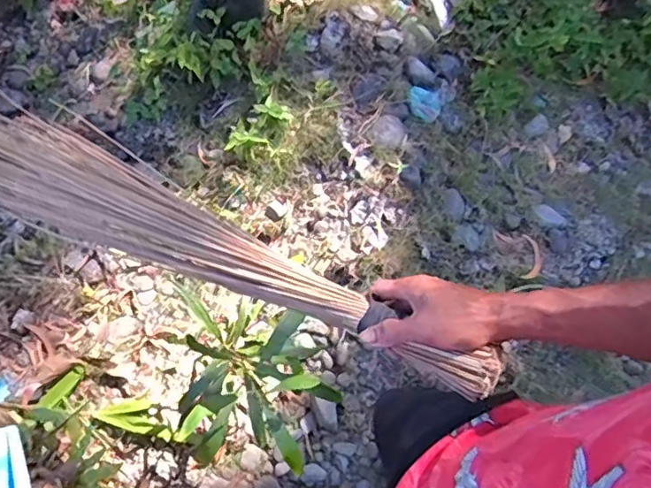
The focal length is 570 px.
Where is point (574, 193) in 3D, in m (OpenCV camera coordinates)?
(0.600, -0.123, 1.397)

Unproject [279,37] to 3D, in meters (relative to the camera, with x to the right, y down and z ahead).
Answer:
(-0.115, -0.518, 1.420)

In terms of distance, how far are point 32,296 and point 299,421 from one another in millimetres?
731

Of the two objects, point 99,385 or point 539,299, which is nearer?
point 539,299

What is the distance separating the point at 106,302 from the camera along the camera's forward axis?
1377 millimetres

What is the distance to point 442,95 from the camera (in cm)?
140.2

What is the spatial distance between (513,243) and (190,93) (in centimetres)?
86.8

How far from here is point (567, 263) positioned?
135.0 centimetres

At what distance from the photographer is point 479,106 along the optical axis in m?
1.40

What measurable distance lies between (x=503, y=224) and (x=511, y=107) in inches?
11.59

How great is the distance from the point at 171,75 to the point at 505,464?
48.97 inches

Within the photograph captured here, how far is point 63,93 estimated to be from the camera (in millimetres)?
1586

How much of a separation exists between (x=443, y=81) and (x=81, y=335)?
1.09 meters

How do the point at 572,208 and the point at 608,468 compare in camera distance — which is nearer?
the point at 608,468

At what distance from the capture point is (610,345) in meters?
0.50

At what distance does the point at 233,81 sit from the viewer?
137.9 centimetres

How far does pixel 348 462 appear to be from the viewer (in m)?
1.31

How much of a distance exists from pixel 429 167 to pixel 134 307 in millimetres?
786

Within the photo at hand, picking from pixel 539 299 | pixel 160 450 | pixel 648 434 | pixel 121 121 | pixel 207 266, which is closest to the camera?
pixel 648 434

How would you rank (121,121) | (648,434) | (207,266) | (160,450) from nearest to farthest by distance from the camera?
(648,434), (207,266), (160,450), (121,121)

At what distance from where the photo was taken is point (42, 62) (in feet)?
5.26

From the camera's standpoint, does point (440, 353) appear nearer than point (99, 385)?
Yes

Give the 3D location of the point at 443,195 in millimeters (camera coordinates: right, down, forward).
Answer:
(271, -111, 1322)
